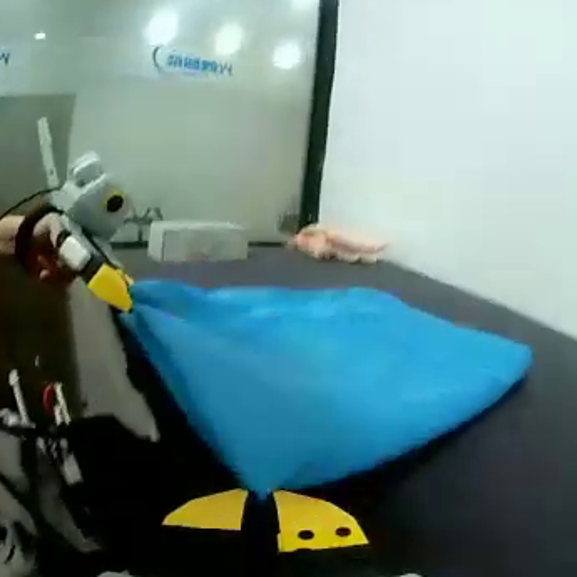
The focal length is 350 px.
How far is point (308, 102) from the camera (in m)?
1.005
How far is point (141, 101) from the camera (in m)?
0.781
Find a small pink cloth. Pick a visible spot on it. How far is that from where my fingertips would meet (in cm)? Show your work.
Where the fingertips would meet: pixel (295, 471), depth ≈ 12.8 cm
Small pink cloth: pixel (321, 243), depth ≈ 77.3 cm
Ahead = object depth − fingertip depth = 77.3 − 12.8 = 64.5 cm
Right of the fingertips ≈ 11.5 cm
Down from the fingertips ≈ -24.4 cm
Distance = √(ahead² + right² + down²) = √(64.5² + 11.5² + (-24.4)²) = 69.9 cm
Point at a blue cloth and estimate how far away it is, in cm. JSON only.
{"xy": [352, 382], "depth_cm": 22.8}
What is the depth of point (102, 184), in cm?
32.6
